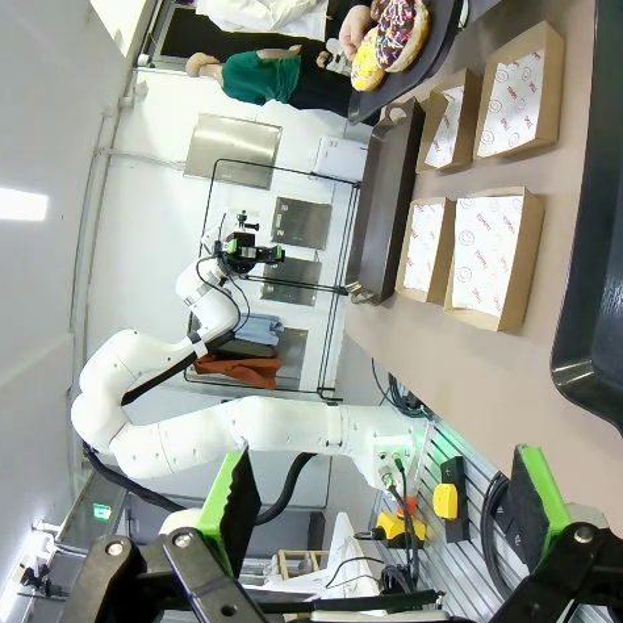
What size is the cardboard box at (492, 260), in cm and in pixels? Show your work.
Real span ≈ 15.1 cm
Endpoints: (483, 328), (503, 188)
Span in pixels = √((503 - 483)² + (328 - 188)²) = 141 px
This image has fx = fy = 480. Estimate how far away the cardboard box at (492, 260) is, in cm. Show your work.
Distance from the camera = focal length · real span / span in pixels = 480 · 15.1 / 141 = 51.4 cm
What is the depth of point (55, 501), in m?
3.336
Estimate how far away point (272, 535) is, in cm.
445.2
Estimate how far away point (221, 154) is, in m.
4.041
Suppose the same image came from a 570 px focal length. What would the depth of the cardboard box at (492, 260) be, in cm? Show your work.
Distance from the camera = focal length · real span / span in pixels = 570 · 15.1 / 141 = 61.0 cm
